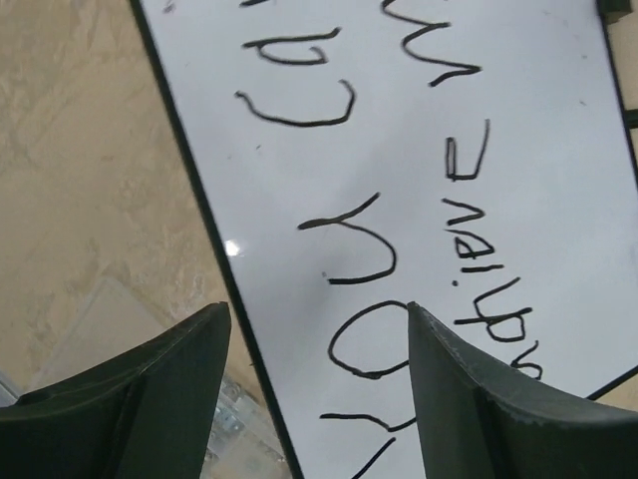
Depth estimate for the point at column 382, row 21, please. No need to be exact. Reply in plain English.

9 inches.

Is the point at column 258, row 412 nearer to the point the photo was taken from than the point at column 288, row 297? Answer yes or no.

No.

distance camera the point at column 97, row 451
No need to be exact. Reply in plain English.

Its depth is about 3 inches.

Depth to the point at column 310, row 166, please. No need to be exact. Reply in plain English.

Approximately 9 inches.

